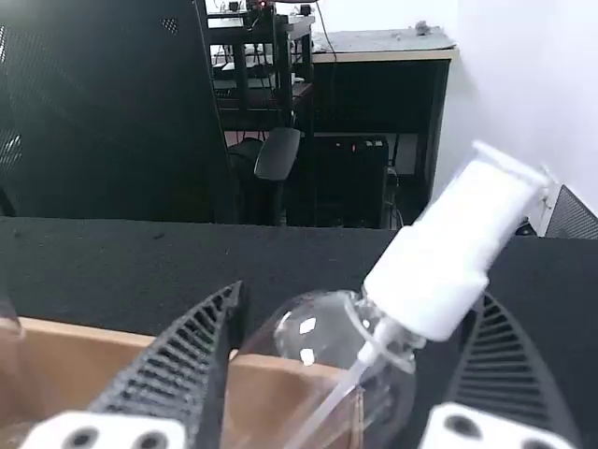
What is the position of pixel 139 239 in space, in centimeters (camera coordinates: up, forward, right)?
(-1.5, 34.2, -12.4)

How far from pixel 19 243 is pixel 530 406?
38.2cm

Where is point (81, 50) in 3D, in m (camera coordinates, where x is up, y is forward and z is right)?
(0.221, 0.551, -0.274)

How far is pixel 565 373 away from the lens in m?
0.229

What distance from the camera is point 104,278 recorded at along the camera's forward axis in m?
0.303

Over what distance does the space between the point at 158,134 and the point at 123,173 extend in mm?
86

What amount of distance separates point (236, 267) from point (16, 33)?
0.474 metres

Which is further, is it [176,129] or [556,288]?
[176,129]

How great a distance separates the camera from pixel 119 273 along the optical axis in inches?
12.04

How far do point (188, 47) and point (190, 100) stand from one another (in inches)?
2.71

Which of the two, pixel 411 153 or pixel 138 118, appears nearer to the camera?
pixel 138 118

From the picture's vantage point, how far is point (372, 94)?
5.305 feet

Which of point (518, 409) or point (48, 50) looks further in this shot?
point (48, 50)

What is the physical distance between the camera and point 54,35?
1.750 feet

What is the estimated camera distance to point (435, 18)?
1666 mm

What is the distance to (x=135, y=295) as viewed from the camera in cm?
28.6

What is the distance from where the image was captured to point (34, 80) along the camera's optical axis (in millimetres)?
574
